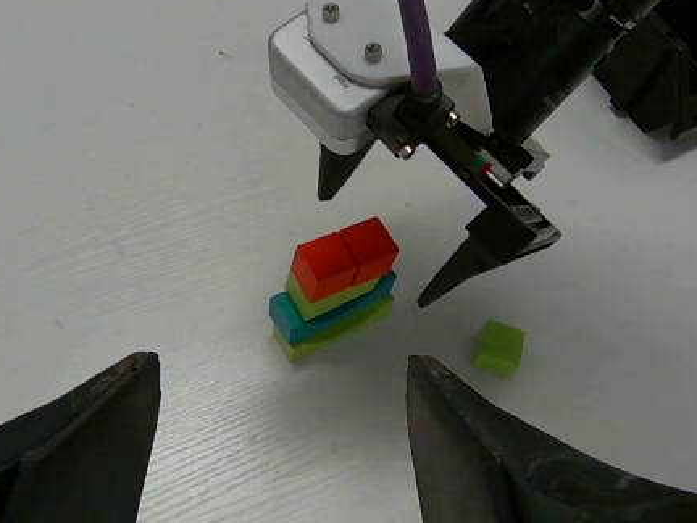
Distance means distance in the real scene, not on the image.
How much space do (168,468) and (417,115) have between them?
0.847ft

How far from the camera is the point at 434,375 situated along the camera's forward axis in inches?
4.90

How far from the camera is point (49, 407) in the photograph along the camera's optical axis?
10.2 centimetres

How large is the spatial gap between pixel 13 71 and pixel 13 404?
0.269 m

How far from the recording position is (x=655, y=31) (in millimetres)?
493

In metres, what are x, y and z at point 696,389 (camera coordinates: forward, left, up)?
(0.439, -0.235, -0.087)

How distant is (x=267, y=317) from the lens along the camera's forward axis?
415mm

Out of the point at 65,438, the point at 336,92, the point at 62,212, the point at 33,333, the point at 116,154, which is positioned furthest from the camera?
the point at 116,154

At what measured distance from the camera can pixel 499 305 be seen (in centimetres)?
44.7

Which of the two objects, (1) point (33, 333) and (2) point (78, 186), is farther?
(2) point (78, 186)

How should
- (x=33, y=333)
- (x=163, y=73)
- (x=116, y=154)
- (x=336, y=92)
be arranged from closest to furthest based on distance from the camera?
(x=336, y=92) < (x=33, y=333) < (x=116, y=154) < (x=163, y=73)

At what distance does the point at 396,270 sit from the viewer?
0.448 metres

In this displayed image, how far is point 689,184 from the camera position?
1.728 feet

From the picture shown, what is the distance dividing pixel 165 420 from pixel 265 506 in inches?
3.11

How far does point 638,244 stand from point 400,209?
181mm

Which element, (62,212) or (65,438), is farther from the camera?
(62,212)

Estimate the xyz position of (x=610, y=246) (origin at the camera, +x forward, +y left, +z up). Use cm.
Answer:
(48.5, -19.4, 1.1)

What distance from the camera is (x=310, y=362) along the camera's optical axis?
1.327 ft

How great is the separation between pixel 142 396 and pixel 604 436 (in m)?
0.359

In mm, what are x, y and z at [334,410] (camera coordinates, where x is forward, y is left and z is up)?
(392, 9, -93)

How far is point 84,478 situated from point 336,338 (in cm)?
31.4

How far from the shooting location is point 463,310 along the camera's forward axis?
1.444 ft

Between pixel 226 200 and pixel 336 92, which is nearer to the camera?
pixel 336 92
